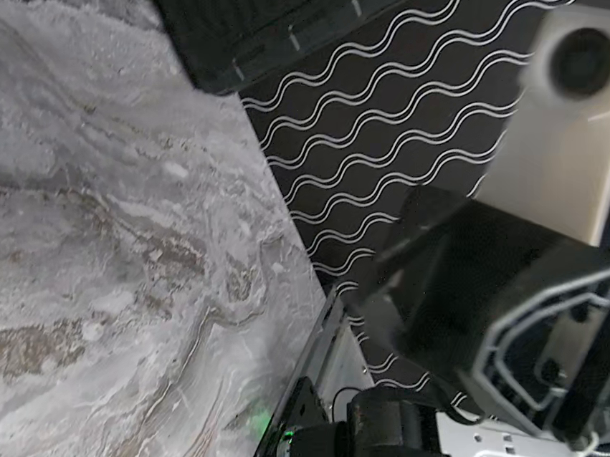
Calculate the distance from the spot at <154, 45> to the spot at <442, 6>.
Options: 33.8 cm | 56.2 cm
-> 33.8 cm
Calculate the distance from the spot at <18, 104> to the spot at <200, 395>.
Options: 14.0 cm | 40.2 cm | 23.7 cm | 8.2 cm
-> 23.7 cm
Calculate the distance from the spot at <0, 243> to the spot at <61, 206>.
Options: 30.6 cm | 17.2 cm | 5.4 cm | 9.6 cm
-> 5.4 cm
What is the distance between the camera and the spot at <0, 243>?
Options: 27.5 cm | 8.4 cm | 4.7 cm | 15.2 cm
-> 27.5 cm
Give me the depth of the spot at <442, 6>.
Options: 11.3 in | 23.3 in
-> 23.3 in
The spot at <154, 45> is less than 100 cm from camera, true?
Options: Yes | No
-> Yes
